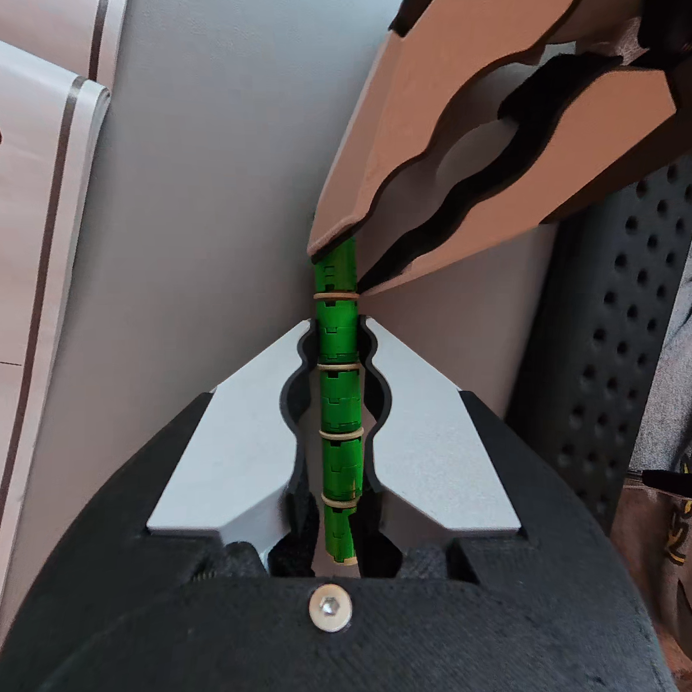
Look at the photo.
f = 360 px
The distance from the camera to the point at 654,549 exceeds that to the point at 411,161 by 152 mm.
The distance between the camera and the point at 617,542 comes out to 269 mm.
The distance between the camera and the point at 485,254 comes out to 192 mm.
